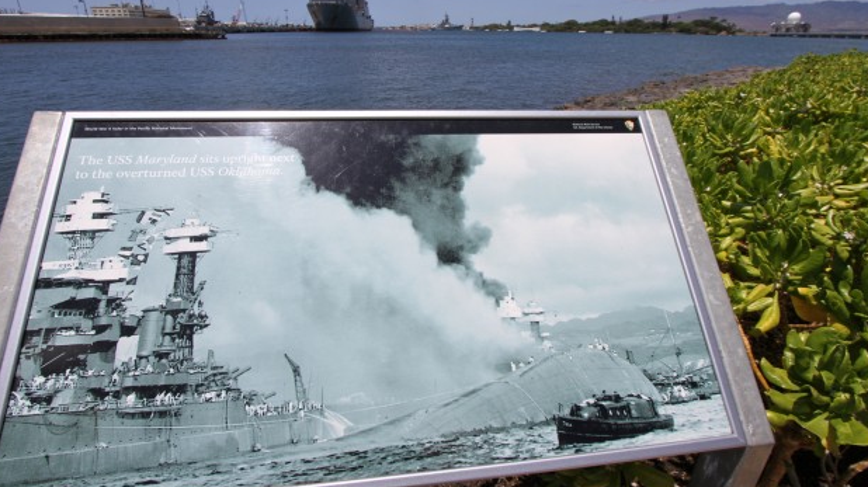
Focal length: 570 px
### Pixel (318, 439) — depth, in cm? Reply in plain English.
Pixel (318, 439) appears at a camera distance of 67.6 cm.

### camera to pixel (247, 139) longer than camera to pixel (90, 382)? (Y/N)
Y

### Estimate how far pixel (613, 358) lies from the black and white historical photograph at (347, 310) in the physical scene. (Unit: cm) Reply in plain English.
The black and white historical photograph at (347, 310) and pixel (613, 358) are 35.0 cm apart.

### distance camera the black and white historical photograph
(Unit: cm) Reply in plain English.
The camera's distance to the black and white historical photograph comes out to 72.5 cm.

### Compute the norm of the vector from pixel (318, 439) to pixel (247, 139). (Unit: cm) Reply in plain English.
The actual distance between pixel (318, 439) and pixel (247, 139) is close to 41.2 cm.

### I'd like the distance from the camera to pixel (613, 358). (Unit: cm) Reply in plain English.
The photo places pixel (613, 358) at a depth of 74.3 cm.

